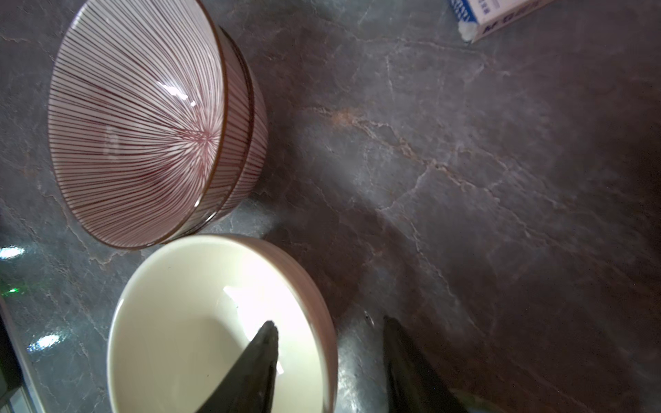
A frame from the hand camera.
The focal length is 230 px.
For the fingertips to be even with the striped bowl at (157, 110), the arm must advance ninety-four millimetres.
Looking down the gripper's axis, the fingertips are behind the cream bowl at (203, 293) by thirty-five millimetres.
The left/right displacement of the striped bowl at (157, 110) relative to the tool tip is one hundred ten millimetres to the left.
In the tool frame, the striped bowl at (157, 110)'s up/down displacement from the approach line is seventy-one millimetres up.
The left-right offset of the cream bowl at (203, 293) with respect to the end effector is seventy-two millimetres to the left.
